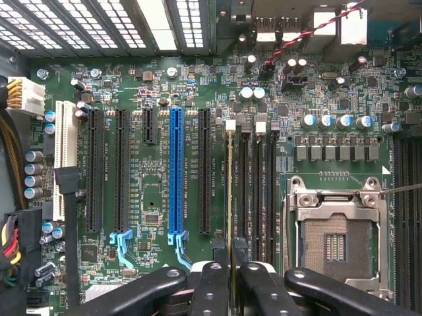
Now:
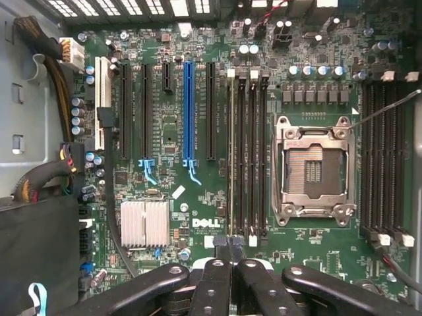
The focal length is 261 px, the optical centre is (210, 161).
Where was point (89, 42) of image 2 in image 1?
[51, 79]
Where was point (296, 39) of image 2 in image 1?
[311, 80]
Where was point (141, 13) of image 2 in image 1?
[116, 46]
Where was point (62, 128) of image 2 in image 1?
[13, 190]
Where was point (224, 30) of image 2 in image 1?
[221, 68]
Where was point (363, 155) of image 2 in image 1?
[398, 226]
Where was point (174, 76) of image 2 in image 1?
[158, 123]
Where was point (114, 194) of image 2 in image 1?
[79, 275]
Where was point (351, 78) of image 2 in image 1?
[379, 128]
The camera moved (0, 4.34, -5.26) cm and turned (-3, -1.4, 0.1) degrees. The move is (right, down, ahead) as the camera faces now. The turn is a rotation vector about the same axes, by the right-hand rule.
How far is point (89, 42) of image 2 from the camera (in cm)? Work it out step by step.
Same point in image 1: (51, 79)
Lens distortion: small
Without the rotation = (51, 79) rotated by (3, 1.4, -0.1) degrees = (57, 65)
Disparity in x = 57 − 89 = -32 px
Pixels from centre = 57 − 210 = -153 px
Depth = (focal length × move right − pixels from centre × move ahead) ÷ disparity = (261 × 0 − (-153) × (-5.26)) ÷ (-32) = (0 − 804.78) ÷ (-32) = -804.78 ÷ (-32) = 25.1 cm
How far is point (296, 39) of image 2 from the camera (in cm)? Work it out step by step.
Same point in image 1: (311, 80)
Lens distortion: small
Without the rotation = (311, 80) rotated by (3, 1.4, -0.1) degrees = (320, 64)
Disparity in y = 64 − 39 = 25 px
Pixels from centre = 64 − 161 = -97 px
Depth = (focal length × move down − pixels from centre × move ahead) ÷ disparity = (261 × 4.34 − (-97) × (-5.26)) ÷ 25 = (1132.74 − 510.22) ÷ 25 = 622.52 ÷ 25 = 24.9 cm
